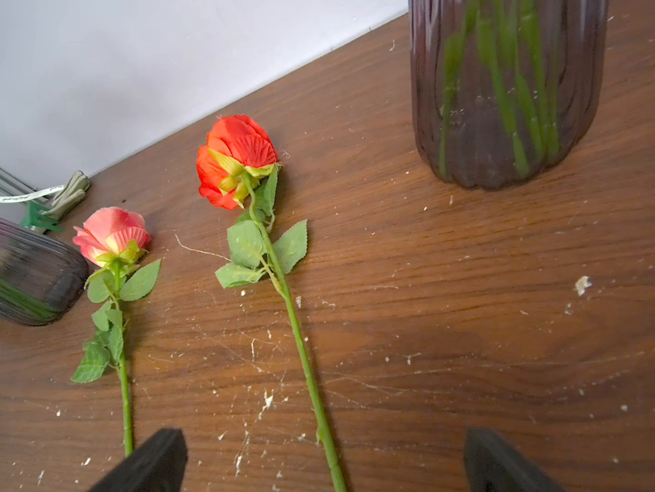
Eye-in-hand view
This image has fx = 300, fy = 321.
Q1. Is less or more of the pink rose at (x=112, y=227) found on the photo's left half than on its right half?
A1. more

Q2. Which side of the image is free of the pink rose at (x=112, y=227), left or right?
A2. right

